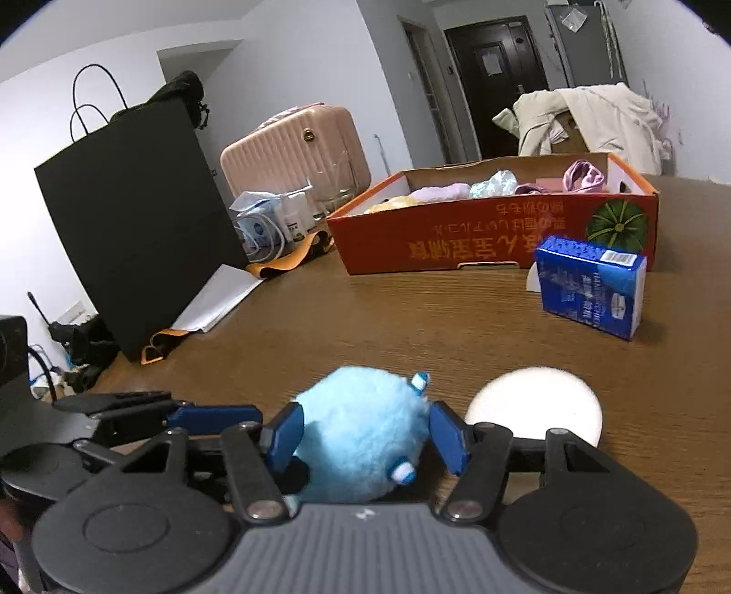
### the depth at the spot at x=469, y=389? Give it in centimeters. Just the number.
19.4

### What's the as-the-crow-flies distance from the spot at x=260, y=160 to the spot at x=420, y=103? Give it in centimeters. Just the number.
291.4

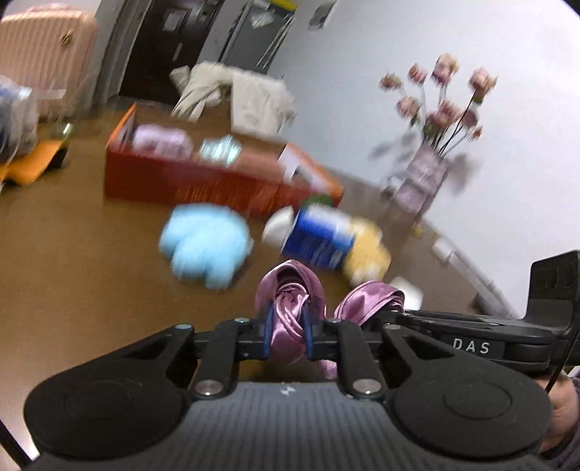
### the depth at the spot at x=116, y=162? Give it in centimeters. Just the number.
23.6

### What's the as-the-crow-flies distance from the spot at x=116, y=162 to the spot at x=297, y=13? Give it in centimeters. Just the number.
317.1

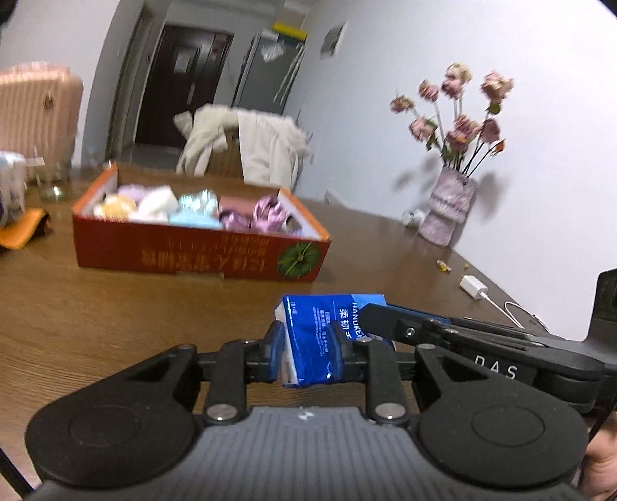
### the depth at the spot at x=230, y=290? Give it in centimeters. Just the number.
33.8

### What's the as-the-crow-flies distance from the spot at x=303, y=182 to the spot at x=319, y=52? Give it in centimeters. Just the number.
131.2

